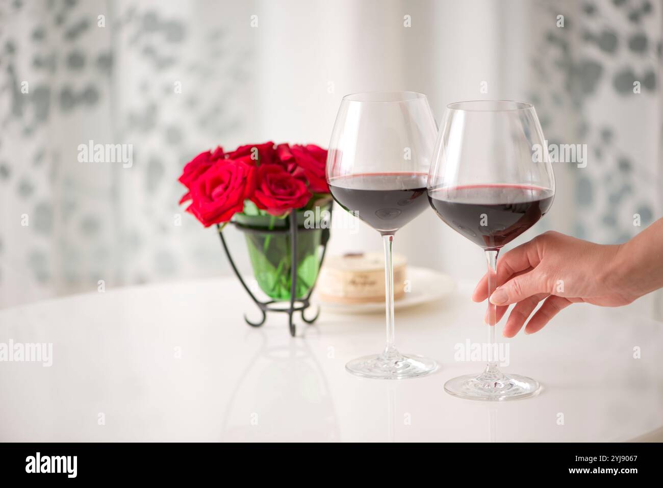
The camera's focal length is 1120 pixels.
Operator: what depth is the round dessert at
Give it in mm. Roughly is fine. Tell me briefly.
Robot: Around 1121 mm.
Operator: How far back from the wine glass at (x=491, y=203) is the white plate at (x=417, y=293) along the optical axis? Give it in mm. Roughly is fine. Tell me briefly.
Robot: The gap is 293 mm.
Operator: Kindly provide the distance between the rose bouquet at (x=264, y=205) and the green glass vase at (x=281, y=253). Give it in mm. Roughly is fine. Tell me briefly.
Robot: About 70 mm, straight-line.
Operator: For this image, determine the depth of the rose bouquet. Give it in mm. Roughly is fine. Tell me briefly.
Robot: It's 1028 mm away.
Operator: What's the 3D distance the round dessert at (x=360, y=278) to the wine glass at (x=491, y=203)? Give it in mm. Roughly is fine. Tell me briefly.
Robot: 283 mm
